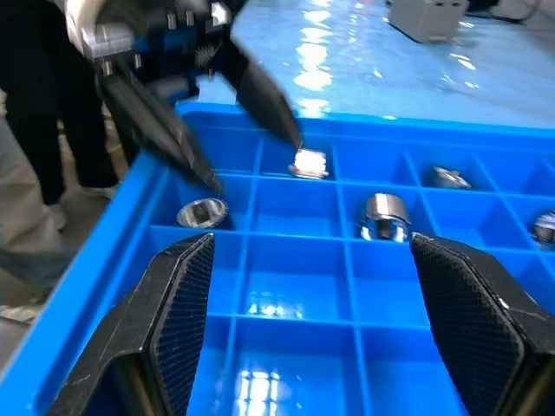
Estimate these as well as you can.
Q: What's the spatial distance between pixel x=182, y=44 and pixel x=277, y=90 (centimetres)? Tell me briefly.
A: Pixel x=277, y=90 lies at a distance from pixel x=182, y=44 of about 5.3 cm.
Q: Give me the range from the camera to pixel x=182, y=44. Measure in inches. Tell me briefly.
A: The z-distance from the camera to pixel x=182, y=44 is 6.6 in.
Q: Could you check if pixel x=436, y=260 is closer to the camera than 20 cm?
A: Yes.
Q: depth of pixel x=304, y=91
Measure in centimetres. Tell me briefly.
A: Seen from the camera, pixel x=304, y=91 lies at a depth of 40.2 cm.
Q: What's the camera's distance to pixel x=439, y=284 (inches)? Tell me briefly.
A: In camera coordinates, pixel x=439, y=284 has a depth of 3.4 in.
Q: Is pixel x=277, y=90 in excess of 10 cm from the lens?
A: Yes.
